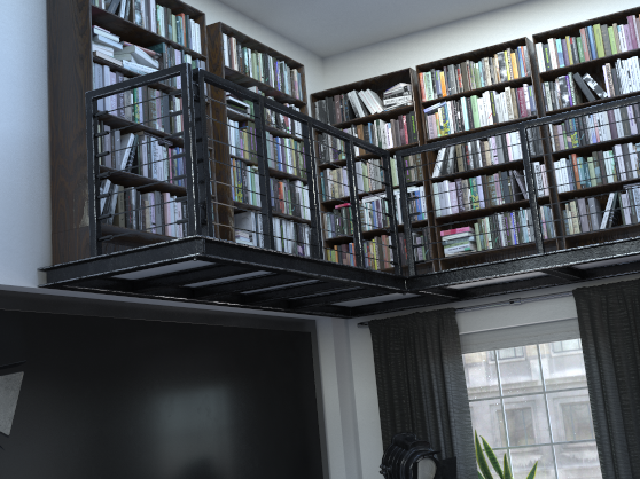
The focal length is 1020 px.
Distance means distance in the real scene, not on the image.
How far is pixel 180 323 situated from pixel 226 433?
0.76m

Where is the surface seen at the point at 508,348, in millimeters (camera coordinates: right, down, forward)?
(1337, 771, 7235)

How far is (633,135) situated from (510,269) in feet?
3.57

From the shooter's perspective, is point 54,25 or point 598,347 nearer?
point 54,25

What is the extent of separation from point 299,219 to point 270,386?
113 cm

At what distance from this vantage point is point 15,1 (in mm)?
5154

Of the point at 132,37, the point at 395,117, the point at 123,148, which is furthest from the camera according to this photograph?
the point at 395,117

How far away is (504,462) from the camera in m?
6.70

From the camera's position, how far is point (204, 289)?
235 inches

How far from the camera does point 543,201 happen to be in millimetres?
6898

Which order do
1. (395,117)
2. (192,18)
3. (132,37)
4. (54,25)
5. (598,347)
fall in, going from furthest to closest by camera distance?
(395,117)
(598,347)
(192,18)
(132,37)
(54,25)

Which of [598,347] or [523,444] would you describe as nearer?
[598,347]

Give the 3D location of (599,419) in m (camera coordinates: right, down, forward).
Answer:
(1.81, 1.17, 6.64)

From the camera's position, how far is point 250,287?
580cm

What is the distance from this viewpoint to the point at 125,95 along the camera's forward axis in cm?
537

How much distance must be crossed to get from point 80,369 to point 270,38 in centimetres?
310

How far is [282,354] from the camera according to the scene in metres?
7.07

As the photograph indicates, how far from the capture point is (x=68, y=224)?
5.07m

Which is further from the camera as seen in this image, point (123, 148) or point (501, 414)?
point (501, 414)

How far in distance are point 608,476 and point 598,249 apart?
160cm

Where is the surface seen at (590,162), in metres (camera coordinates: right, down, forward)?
(1.62, -0.46, 6.01)

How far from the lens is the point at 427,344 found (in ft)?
23.9

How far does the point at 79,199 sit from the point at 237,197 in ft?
4.27
